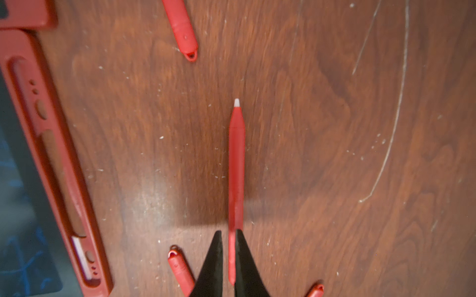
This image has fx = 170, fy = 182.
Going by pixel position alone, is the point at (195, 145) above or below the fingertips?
above

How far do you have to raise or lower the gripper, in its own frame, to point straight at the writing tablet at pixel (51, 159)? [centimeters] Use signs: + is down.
-4.4

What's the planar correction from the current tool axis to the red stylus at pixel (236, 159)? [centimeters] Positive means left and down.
(-0.2, -4.1)

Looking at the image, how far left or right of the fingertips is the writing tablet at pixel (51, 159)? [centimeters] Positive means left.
9.4

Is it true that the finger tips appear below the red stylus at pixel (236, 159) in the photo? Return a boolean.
true

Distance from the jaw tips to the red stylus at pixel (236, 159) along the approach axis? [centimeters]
1.6

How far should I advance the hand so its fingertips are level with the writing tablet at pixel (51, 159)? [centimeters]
1.1

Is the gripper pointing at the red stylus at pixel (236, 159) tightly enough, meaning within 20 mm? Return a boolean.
false

